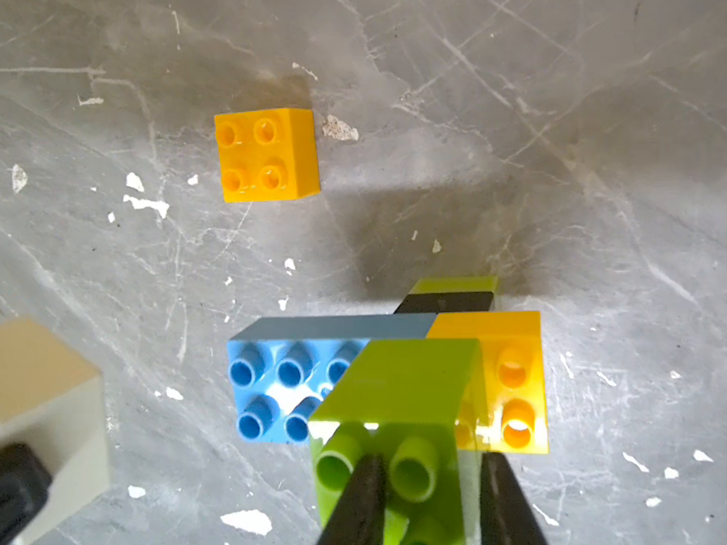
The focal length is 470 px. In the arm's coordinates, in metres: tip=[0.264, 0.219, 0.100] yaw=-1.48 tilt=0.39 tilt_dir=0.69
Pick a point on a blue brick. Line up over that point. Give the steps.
Blue brick: at (289, 356)
Going straight down, the gripper lands at: (429, 475)
Gap right in the image: about -0.051 m
Gap up in the image: about 0.003 m
Image right, in the arm's axes = (cos(yaw), sin(yaw)) = (cos(-1.48), sin(-1.48)) = (0.091, -0.996)
Image up, in the arm's axes = (-sin(yaw), cos(yaw)) = (0.996, 0.091)
Move = gap right * image right + gap up * image up = -0.051 * (0.091, -0.996) + 0.003 * (0.996, 0.091) = (-0.002, 0.051) m
Goal = tip + move = (0.264, 0.219) + (-0.002, 0.051) = (0.262, 0.270) m
Length of the move = sqrt((-0.002)^2 + 0.051^2) = 0.051 m
Lined up already (within 0.02 m)? 0.051 >= 0.02, so no
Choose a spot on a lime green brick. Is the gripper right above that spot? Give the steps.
Lime green brick: at (406, 406)
Going straight down, the gripper lands at: (429, 475)
Gap right in the image: about -0.005 m
Gap up in the image: about 0.013 m
Image right, in the arm's axes = (cos(yaw), sin(yaw)) = (cos(-1.48), sin(-1.48)) = (0.091, -0.996)
Image up, in the arm's axes = (-sin(yaw), cos(yaw)) = (0.996, 0.091)
Move = gap right * image right + gap up * image up = -0.005 * (0.091, -0.996) + 0.013 * (0.996, 0.091) = (0.012, 0.006) m
Goal = tip + move = (0.264, 0.219) + (0.012, 0.006) = (0.276, 0.225) m
Length of the move = sqrt(0.012^2 + 0.006^2) = 0.013 m
Lined up (within 0.02 m)? 0.013 < 0.02, so yes
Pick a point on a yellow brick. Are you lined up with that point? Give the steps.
Yellow brick: at (265, 143)
Going straight down, the gripper lands at: (429, 475)
Gap right in the image: about -0.078 m
Gap up in the image: about 0.060 m
Image right, in the arm's axes = (cos(yaw), sin(yaw)) = (cos(-1.48), sin(-1.48)) = (0.091, -0.996)
Image up, in the arm's axes = (-sin(yaw), cos(yaw)) = (0.996, 0.091)
Move = gap right * image right + gap up * image up = -0.078 * (0.091, -0.996) + 0.060 * (0.996, 0.091) = (0.053, 0.083) m
Goal = tip + move = (0.264, 0.219) + (0.053, 0.083) = (0.317, 0.302) m
Length of the move = sqrt(0.053^2 + 0.083^2) = 0.098 m
Lined up (within 0.02 m)? 0.098 >= 0.02, so no
